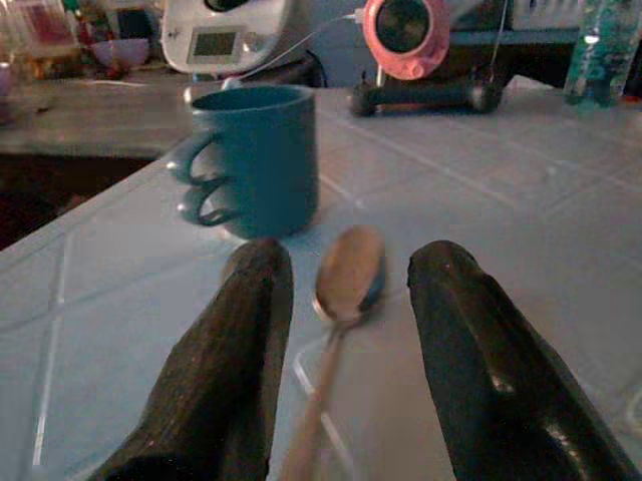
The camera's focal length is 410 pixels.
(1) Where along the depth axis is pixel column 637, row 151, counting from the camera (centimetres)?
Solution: 37.5 cm.
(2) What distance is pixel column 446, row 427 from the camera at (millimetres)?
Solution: 80 mm.
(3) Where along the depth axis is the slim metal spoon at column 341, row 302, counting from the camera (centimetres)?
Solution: 20.1 cm.
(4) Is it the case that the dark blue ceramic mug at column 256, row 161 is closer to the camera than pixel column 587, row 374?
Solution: No.
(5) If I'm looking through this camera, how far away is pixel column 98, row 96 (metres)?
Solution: 0.897 m.
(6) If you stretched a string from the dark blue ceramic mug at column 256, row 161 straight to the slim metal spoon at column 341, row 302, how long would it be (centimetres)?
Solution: 9.3 cm.
